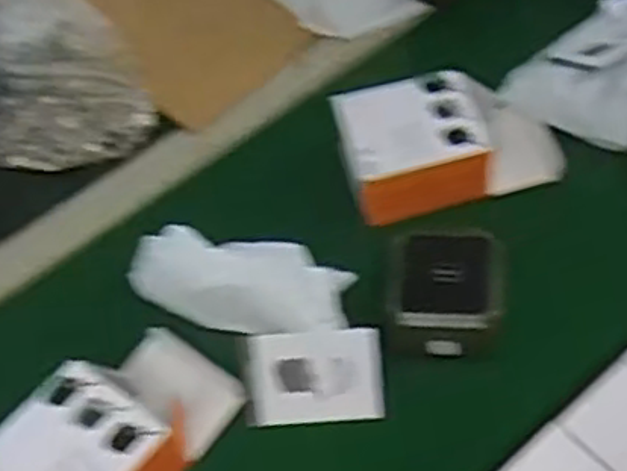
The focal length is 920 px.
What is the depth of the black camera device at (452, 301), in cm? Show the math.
Edges: (445, 230), (445, 358)
Real size: about 10.1 cm
Apparent size = 358 - 230 = 128 px
Distance = focal length * real size / apparent size = 920 * 10.1 / 128 = 72.6 cm
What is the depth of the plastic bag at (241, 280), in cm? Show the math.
Edges: (128, 270), (342, 305)
Real size: about 16.7 cm
Apparent size = sqrt((342 - 128)^2 + (305 - 270)^2) = 217 px
Distance = focal length * real size / apparent size = 920 * 16.7 / 217 = 70.8 cm
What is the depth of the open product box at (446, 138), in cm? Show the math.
Edges: (349, 181), (551, 131)
Real size: about 18.1 cm
Apparent size = sqrt((551 - 349)^2 + (181 - 131)^2) = 208 px
Distance = focal length * real size / apparent size = 920 * 18.1 / 208 = 80.1 cm
